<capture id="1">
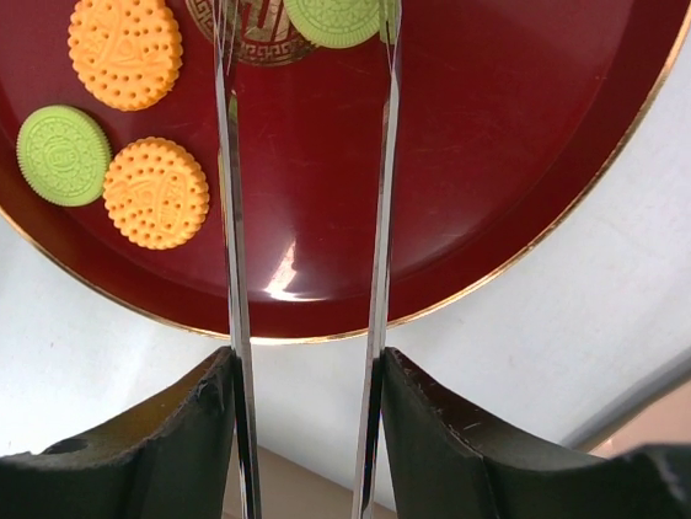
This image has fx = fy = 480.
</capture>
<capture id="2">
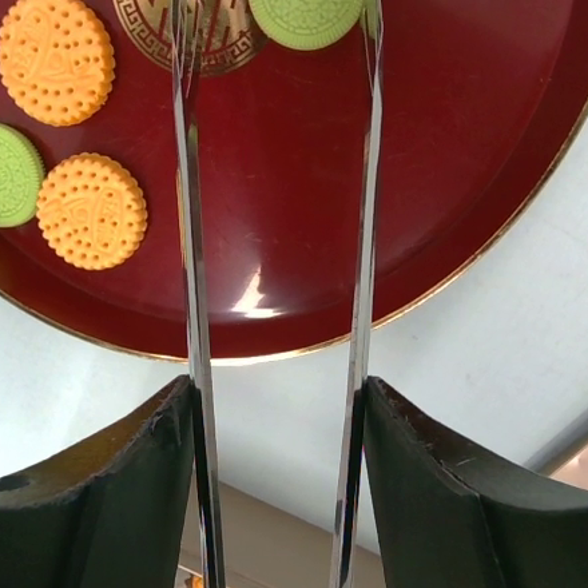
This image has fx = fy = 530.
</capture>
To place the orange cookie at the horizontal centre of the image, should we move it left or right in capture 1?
Right.
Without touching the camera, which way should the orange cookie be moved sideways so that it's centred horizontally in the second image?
Right.
